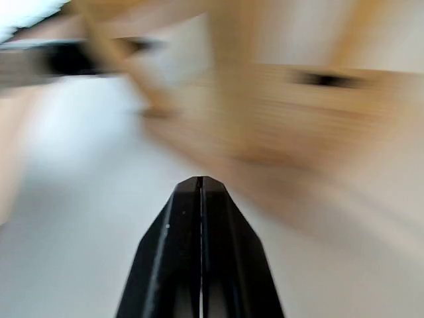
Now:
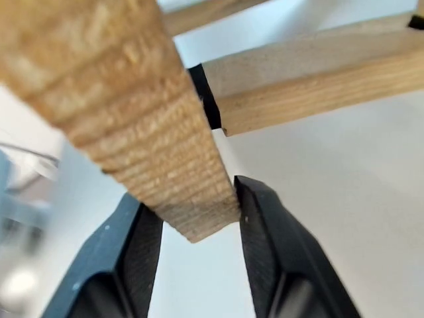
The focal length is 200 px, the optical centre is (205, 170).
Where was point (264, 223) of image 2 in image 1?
on the gripper
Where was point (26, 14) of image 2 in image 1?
moved
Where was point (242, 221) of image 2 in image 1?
on the gripper
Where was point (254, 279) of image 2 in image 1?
on the gripper
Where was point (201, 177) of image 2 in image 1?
moved
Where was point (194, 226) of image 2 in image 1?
moved
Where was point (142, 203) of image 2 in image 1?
on the gripper
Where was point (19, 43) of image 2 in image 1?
moved
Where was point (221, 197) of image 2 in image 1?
moved
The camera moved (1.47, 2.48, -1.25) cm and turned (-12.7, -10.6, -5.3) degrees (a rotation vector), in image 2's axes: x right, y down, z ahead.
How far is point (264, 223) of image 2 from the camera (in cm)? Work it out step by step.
In image 1: it moves with the camera, so can't triangulate
Depth by eye ≈ 6.2 cm
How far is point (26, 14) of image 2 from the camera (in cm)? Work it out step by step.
In image 1: it moved, so can't triangulate
Depth by eye ≈ 3.5 cm
